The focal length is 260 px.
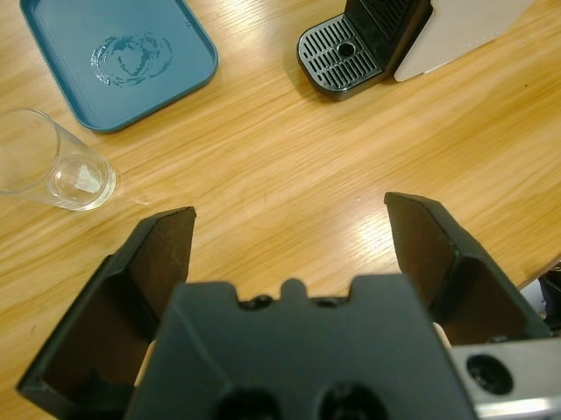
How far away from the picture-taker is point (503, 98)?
0.32m

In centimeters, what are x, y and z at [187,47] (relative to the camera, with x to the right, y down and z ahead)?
(-11.6, -20.9, 30.2)

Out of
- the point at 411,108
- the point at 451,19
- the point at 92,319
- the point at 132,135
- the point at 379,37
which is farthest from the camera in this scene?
the point at 411,108

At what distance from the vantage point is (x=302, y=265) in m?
0.28

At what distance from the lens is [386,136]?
304 millimetres

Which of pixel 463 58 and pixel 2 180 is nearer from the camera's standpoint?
pixel 2 180

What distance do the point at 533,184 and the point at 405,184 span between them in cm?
16.1

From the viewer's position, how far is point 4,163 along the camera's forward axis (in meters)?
0.23

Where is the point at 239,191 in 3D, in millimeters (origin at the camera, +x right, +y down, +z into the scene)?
(-51, -39, 286)

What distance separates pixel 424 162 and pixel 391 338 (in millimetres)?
308

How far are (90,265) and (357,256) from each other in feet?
0.92

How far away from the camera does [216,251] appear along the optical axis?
27.6 cm

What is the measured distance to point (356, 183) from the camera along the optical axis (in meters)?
0.29

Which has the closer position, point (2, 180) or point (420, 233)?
point (420, 233)

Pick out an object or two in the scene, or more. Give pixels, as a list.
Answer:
- glass (53,161)

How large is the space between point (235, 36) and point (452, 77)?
0.27 meters

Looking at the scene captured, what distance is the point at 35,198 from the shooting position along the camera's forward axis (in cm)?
20.8

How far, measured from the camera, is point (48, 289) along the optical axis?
26.2cm
